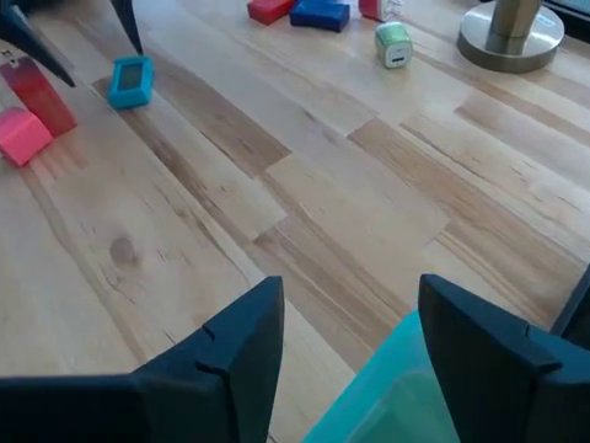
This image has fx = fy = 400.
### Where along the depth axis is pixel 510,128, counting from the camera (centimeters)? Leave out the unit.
33.0

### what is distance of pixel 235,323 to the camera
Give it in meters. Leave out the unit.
0.077

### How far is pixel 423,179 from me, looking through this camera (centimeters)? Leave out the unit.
30.8

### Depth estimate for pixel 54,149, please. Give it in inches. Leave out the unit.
14.8

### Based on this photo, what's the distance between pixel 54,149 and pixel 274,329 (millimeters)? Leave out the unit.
369

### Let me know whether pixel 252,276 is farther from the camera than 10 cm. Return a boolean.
True

